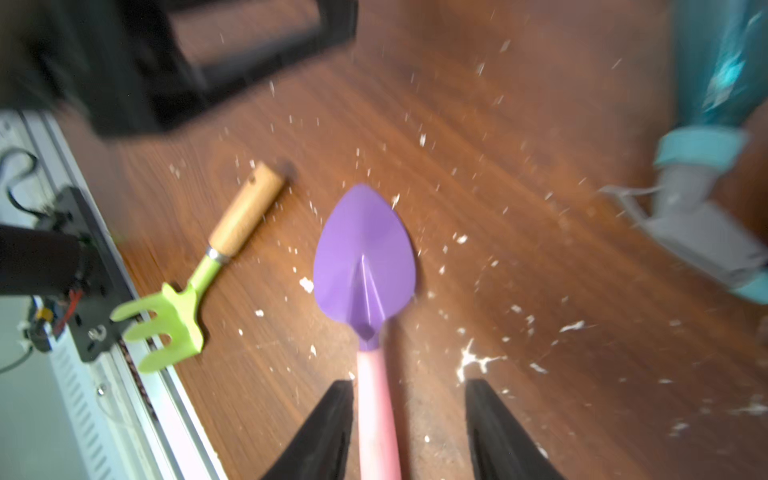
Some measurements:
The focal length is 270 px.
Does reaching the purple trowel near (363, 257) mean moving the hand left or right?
left

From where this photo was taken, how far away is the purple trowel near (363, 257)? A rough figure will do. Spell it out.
twenty-one centimetres

